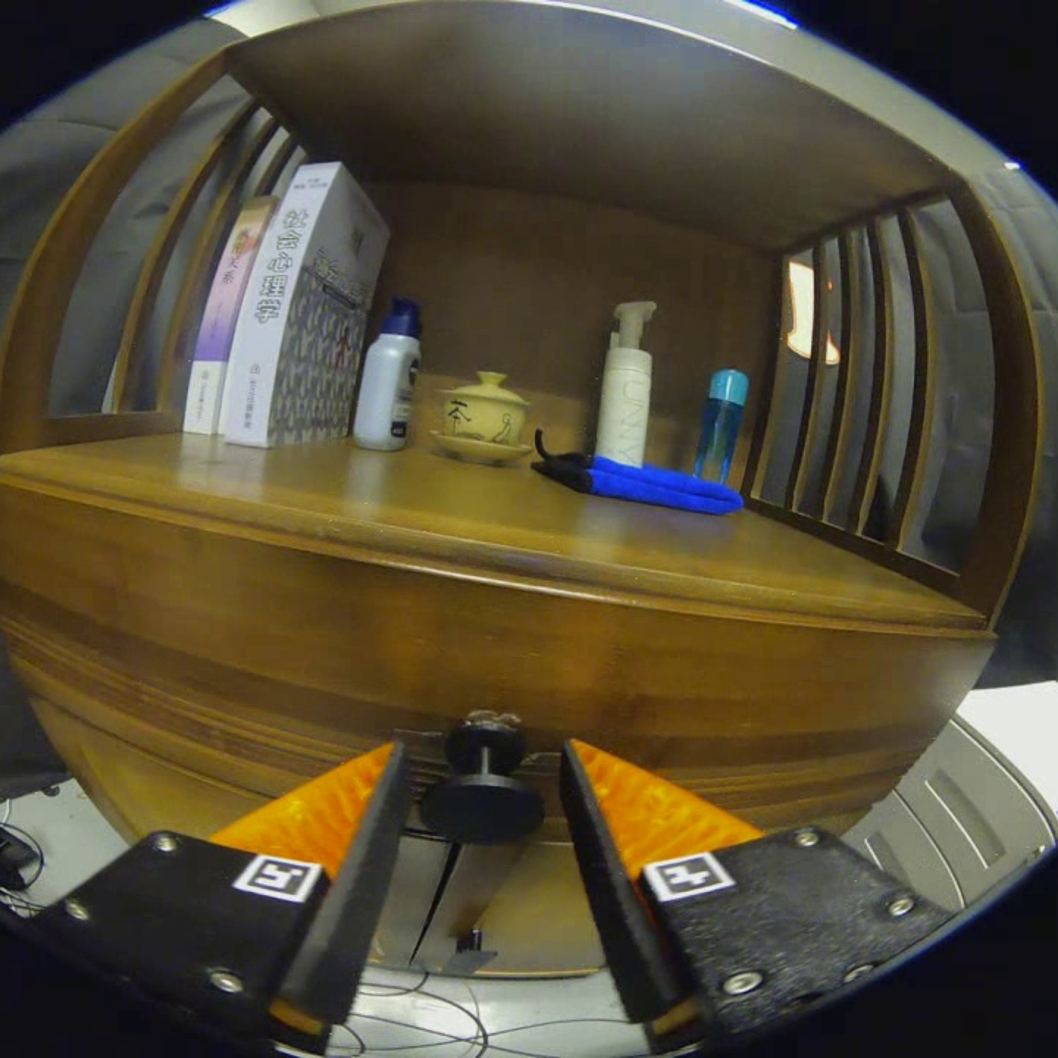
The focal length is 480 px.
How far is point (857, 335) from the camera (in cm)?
27.5
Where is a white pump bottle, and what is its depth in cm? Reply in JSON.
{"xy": [625, 390], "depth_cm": 37.6}
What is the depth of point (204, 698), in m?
0.163
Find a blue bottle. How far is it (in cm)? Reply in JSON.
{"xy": [722, 423], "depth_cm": 37.2}
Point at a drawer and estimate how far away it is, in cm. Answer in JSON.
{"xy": [469, 661], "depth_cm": 15.5}
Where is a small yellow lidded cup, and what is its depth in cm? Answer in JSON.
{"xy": [484, 412], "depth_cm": 34.9}
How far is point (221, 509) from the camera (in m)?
0.150
